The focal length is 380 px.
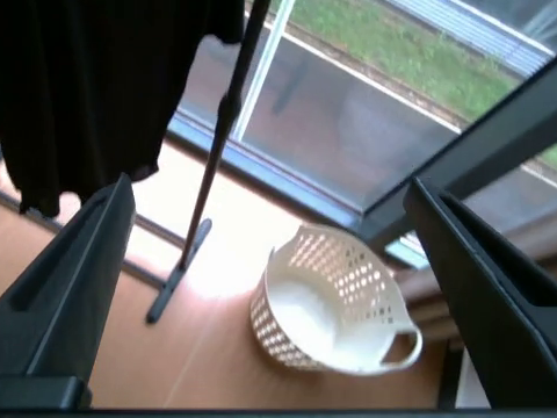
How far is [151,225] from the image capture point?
1254 millimetres

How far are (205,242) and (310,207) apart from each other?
1.466 ft

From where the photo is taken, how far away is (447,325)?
133.1 cm

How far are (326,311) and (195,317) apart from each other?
0.473m

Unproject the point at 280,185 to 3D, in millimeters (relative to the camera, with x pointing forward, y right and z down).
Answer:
(1524, 2, -97)

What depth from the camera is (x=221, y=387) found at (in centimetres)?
115.2

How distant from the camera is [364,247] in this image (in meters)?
1.226

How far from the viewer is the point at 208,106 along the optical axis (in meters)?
1.515

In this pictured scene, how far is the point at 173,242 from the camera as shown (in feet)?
4.185

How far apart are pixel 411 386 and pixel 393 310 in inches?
14.87

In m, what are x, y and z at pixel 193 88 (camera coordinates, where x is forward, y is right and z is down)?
(1.490, -0.349, -0.488)

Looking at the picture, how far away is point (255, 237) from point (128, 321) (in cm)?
52.9

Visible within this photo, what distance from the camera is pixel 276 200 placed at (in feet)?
4.970

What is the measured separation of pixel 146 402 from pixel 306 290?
646 millimetres

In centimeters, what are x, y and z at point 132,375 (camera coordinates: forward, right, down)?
(108.1, -43.8, 50.1)

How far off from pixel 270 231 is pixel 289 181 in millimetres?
238

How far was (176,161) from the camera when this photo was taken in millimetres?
1388

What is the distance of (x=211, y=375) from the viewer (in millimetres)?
1157
